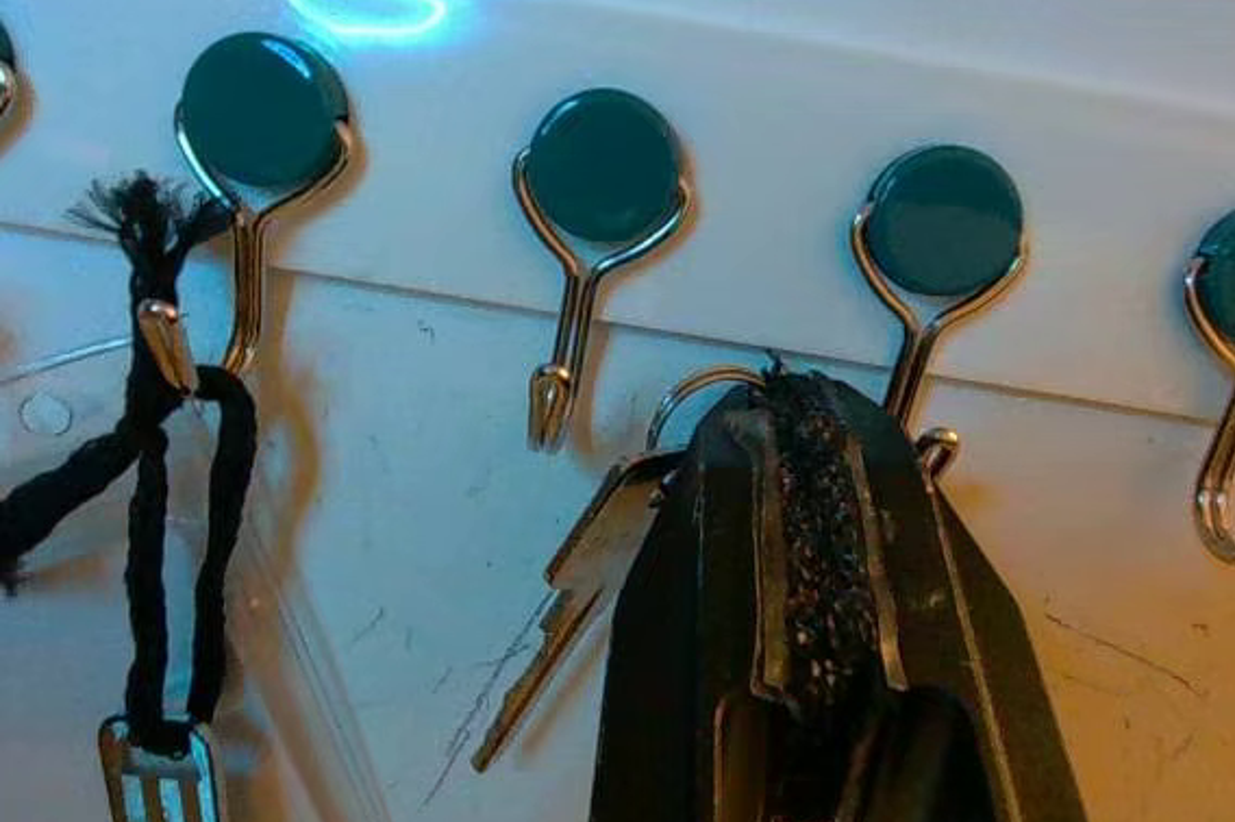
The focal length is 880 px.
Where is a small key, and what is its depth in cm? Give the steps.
Pixel: (592, 562)
Edge pixels: (474, 768), (654, 453)
Span in pixels = sqrt((654 - 474)^2 + (768 - 453)^2) = 363 px
Physical span: about 4.9 cm
Distance from the camera = focal length * physical span / span in pixels = 880 * 4.9 / 363 = 11.9 cm
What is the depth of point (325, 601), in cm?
11.2
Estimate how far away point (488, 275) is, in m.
0.109
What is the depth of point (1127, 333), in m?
0.109
